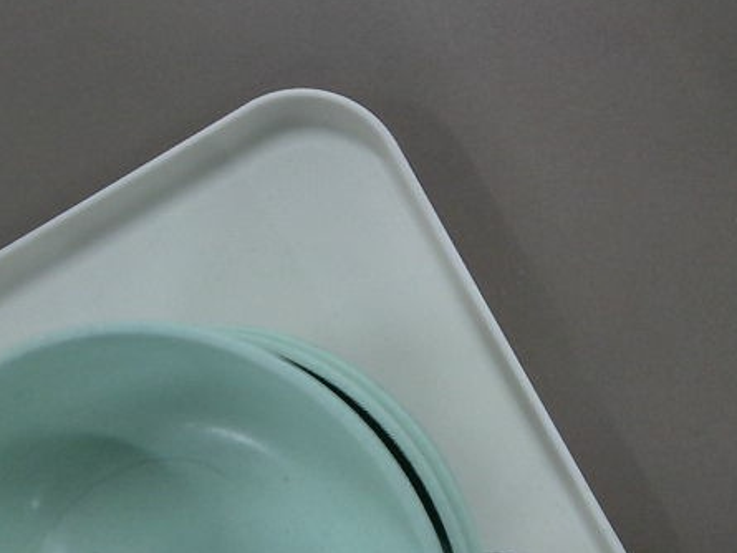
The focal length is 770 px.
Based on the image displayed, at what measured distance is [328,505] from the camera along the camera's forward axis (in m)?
0.21

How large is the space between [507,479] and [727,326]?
81 millimetres

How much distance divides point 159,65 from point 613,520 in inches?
8.04

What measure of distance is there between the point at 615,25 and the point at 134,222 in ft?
0.54

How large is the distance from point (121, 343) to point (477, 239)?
10.9 centimetres

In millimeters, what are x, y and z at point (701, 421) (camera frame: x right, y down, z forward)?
(100, 43, 230)

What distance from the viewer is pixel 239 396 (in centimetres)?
20.9

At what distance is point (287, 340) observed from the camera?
0.804ft

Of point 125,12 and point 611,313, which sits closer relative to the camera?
point 611,313

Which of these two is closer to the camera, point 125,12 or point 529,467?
point 529,467

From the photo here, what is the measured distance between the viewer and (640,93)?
231mm

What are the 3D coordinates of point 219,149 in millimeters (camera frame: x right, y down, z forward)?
(-48, -41, 245)

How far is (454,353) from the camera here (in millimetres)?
238

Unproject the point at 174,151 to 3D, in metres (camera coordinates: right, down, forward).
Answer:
(-0.061, -0.040, 0.243)

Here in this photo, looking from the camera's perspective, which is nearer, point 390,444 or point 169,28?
point 390,444

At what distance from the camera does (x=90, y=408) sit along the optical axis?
20.9 centimetres

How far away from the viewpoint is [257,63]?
0.25m

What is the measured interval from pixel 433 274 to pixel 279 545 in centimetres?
9.1

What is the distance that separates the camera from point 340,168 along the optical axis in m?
0.24

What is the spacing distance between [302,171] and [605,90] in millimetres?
98

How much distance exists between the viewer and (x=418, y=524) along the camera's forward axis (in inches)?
7.84
